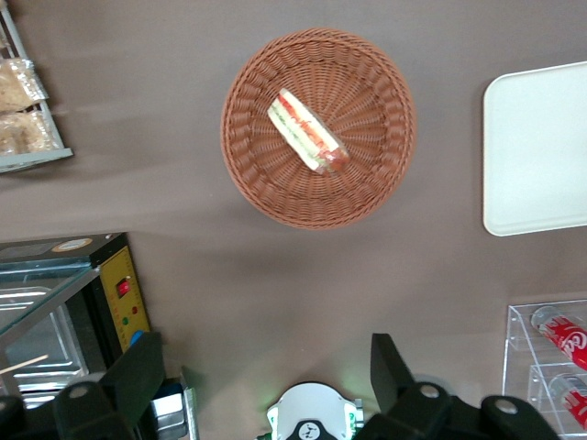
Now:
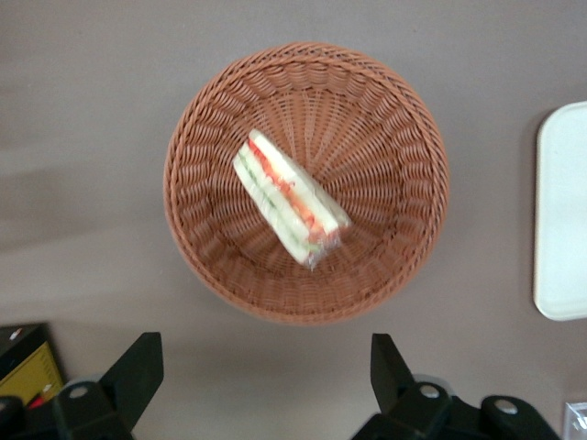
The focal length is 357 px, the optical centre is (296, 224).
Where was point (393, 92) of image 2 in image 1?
[378, 62]
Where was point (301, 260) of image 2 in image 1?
[313, 168]
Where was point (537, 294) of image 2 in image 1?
[485, 218]
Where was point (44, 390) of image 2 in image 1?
[127, 277]
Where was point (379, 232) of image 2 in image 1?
[369, 166]
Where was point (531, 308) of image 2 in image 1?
[481, 228]
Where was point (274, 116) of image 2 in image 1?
[297, 80]
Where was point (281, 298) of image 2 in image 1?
[298, 211]
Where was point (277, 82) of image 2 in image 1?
[300, 56]
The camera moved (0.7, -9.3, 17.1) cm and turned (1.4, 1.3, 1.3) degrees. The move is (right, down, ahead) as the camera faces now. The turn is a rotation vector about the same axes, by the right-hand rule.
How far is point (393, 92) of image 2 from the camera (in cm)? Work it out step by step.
Same point in image 1: (378, 62)
Lens distortion: small
Corrected for the turn = (378, 62) rotated by (-1.4, -1.3, -1.3) degrees = (365, 71)
Disparity in x = 365 - 393 = -28 px
Pixels from centre = 365 - 296 = 69 px
Depth = (focal length × move right - pixels from centre × move ahead) / disparity = (357 × 0.7 - 69 × 17.1) / (-28) = (249.9 - 1179.9) / (-28) = -930 / (-28) = 33.2 cm
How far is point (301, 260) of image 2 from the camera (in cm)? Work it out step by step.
Same point in image 1: (313, 168)
Lens distortion: small
Corrected for the turn = (313, 168) rotated by (-1.4, -1.3, -1.3) degrees = (304, 177)
Disparity in y = 177 - 260 = -83 px
Pixels from centre = 177 - 224 = -47 px
Depth = (focal length × move down - pixels from centre × move ahead) / disparity = (357 × (-9.3) - (-47) × 17.1) / (-83) = (-3320.1 - (-803.7)) / (-83) = -2516.4 / (-83) = 30.3 cm
